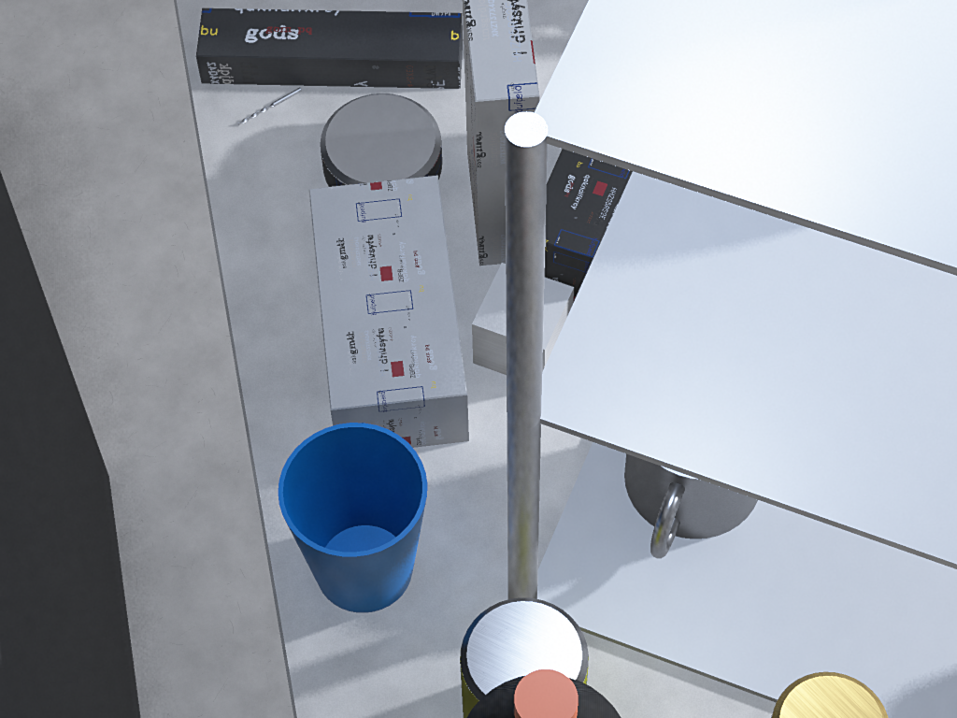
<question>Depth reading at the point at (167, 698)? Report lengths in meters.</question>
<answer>2.35 m.</answer>
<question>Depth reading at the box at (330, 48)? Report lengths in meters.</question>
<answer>1.57 m.</answer>
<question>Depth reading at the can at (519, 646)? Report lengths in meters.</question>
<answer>1.25 m.</answer>
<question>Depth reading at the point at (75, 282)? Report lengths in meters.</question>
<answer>2.62 m.</answer>
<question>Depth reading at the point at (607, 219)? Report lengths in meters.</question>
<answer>1.42 m.</answer>
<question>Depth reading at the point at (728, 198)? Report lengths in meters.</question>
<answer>0.92 m.</answer>
